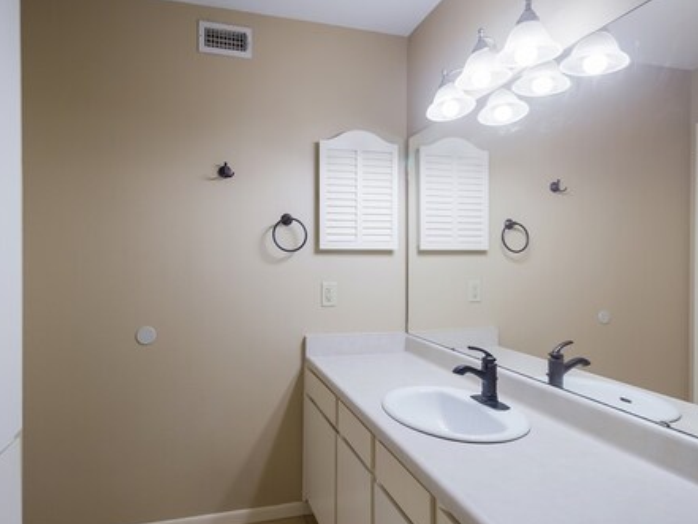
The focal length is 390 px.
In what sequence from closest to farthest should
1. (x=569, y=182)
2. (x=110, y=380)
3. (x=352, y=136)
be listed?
(x=569, y=182), (x=110, y=380), (x=352, y=136)

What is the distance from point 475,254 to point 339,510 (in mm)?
1218

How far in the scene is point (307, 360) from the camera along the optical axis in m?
1.99

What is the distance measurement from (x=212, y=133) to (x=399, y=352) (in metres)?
1.48

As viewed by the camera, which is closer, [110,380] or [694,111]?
[694,111]

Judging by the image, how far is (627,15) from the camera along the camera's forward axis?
121 cm

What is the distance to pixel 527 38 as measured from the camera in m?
1.38

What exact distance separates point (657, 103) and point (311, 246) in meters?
1.40

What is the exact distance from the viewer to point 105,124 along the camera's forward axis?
68.8 inches

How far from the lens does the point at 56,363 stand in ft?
5.41

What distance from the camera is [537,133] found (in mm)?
1537

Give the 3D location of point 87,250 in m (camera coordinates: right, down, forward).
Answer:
(-1.20, -0.05, 1.70)

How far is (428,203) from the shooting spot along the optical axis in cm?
209

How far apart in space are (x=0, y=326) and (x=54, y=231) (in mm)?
1048

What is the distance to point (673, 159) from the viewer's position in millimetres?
1104

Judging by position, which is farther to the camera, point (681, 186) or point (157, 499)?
point (157, 499)

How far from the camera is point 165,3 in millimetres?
1864

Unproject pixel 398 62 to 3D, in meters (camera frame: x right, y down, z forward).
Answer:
(0.25, -1.08, 2.27)

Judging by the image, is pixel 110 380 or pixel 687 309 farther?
pixel 110 380

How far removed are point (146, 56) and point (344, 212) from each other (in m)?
1.20

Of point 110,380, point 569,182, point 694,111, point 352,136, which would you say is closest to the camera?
point 694,111

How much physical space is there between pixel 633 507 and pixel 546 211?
95cm

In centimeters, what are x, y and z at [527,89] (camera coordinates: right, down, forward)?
(63, -61, 153)
